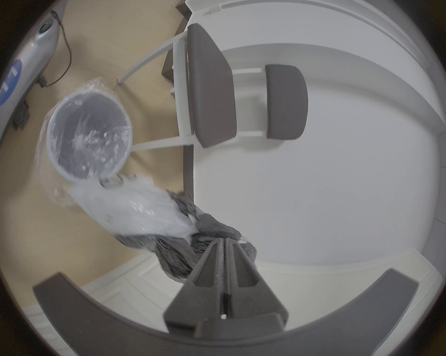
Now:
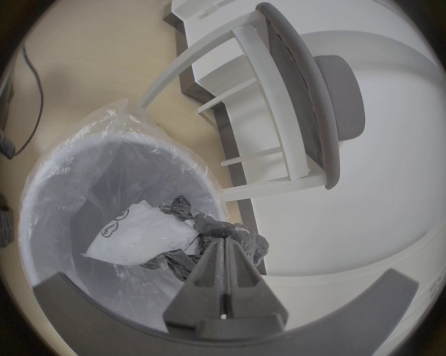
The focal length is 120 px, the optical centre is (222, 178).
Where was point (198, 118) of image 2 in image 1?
[168, 97]
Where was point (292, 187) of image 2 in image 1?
[181, 142]
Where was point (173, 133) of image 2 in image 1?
[141, 102]
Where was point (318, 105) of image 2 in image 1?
[191, 89]
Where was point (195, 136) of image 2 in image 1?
[159, 109]
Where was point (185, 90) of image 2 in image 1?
[165, 72]
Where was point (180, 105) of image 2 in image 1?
[156, 84]
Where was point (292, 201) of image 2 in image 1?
[225, 185]
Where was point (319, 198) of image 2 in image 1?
[248, 188]
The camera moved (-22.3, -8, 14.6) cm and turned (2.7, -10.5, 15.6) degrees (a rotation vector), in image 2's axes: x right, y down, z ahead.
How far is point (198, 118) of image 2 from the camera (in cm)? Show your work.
Match in image 1: (168, 97)
Lens distortion: too large to triangulate
Depth ≈ 59.5 cm
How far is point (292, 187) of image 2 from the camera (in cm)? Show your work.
Match in image 1: (181, 142)
Lens distortion: too large to triangulate
Depth ≈ 21.9 cm
